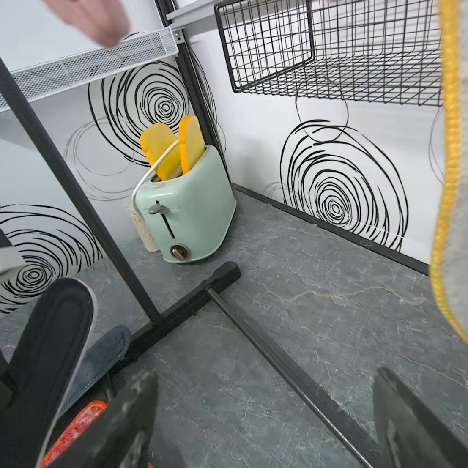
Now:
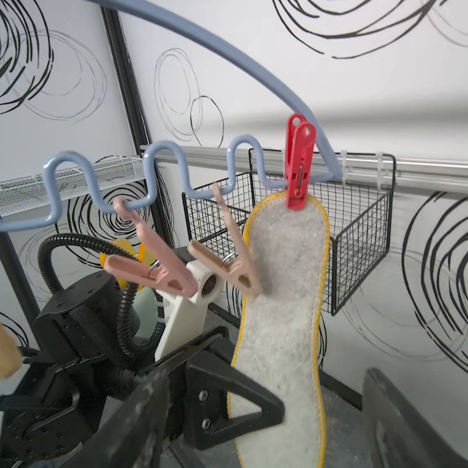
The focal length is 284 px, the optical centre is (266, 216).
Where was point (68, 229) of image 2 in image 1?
[108, 123]
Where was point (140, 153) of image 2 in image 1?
[168, 24]
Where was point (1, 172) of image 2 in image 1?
[25, 57]
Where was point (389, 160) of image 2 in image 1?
out of view
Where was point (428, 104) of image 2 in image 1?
out of view
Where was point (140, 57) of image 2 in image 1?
out of view
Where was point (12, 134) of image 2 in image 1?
[24, 8]
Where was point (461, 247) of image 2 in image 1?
out of view
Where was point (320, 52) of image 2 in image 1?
out of view
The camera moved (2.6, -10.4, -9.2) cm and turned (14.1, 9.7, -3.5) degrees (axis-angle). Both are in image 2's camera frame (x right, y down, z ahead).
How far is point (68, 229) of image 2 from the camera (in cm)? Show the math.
In image 1: (108, 123)
Lens distortion: small, but non-square pixels can throw off triangulation
Depth ≈ 74.8 cm
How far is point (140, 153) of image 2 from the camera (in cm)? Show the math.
In image 1: (168, 24)
Lens distortion: small, but non-square pixels can throw off triangulation
Depth ≈ 82.4 cm
